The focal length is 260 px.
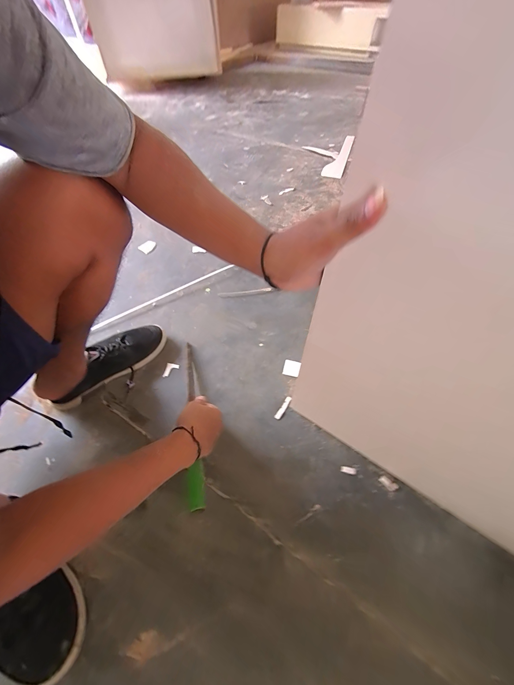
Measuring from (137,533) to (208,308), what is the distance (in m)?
0.500

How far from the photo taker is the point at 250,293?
2.451ft

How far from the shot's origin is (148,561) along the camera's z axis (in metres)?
0.405

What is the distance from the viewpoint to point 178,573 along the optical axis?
395 millimetres

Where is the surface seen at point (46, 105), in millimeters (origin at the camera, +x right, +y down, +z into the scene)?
(-168, -189, 209)

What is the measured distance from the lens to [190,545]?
416 mm

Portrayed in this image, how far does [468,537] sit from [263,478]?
0.348 meters

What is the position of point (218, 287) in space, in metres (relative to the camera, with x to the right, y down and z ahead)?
(-0.113, -0.161, 0.768)

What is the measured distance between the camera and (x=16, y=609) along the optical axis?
1.111ft

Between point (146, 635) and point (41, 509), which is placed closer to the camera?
point (41, 509)

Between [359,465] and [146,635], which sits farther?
[359,465]

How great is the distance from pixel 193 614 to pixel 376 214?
1.762ft

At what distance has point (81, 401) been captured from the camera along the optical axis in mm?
554

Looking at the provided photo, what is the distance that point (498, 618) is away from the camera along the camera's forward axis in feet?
1.229

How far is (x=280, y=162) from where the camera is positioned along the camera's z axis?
125.4 cm

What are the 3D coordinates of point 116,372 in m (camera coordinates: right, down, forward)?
(-0.307, 0.065, 0.570)

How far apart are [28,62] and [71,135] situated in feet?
0.155

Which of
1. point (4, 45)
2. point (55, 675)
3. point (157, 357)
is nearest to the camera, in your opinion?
point (4, 45)

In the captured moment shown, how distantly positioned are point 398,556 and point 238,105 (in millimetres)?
2399

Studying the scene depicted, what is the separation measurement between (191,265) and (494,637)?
960 mm

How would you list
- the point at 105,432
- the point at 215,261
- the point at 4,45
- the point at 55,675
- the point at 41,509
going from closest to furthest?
the point at 4,45
the point at 41,509
the point at 55,675
the point at 105,432
the point at 215,261

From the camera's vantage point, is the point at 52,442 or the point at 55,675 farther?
the point at 52,442

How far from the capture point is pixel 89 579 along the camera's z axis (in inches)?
15.76
